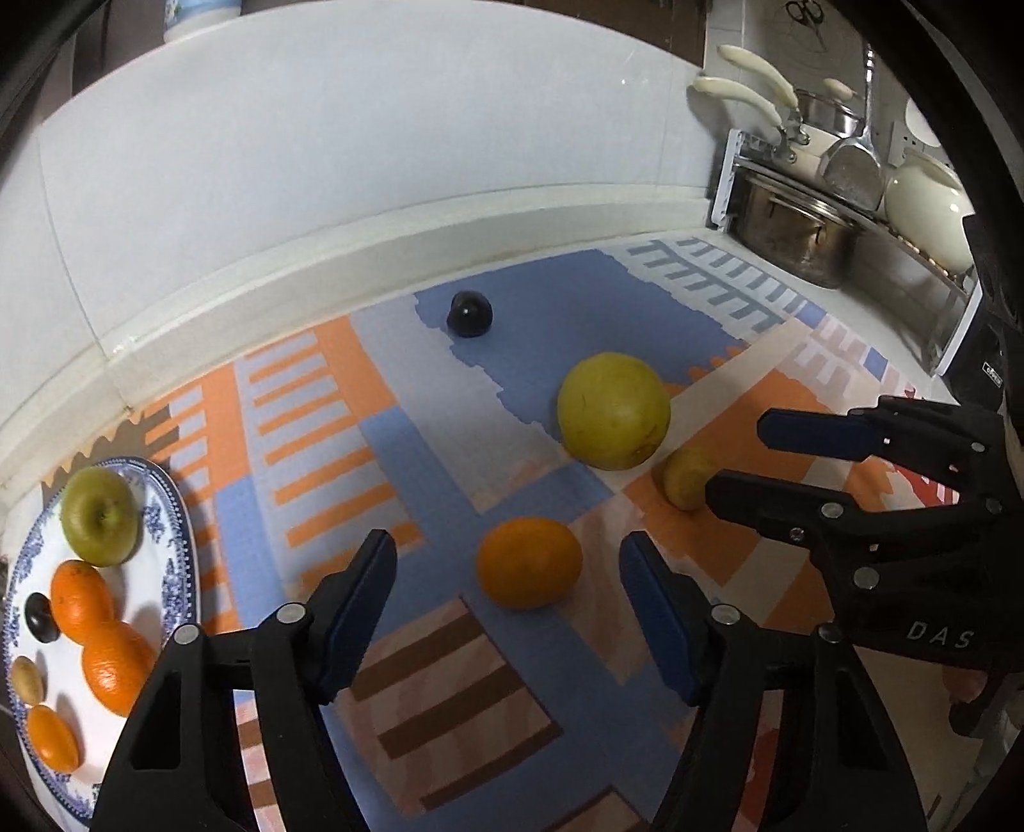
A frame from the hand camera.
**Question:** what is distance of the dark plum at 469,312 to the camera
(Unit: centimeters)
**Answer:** approx. 22.8 centimeters

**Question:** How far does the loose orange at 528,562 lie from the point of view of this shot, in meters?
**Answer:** approx. 0.118 meters

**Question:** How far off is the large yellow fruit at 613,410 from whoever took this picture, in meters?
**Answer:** approx. 0.147 meters

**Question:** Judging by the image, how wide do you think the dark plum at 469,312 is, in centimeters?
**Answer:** approx. 2.8 centimeters

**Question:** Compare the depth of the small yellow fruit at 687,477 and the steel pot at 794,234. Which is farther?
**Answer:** the steel pot

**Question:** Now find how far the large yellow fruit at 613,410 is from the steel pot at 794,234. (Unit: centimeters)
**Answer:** approx. 46.2 centimeters

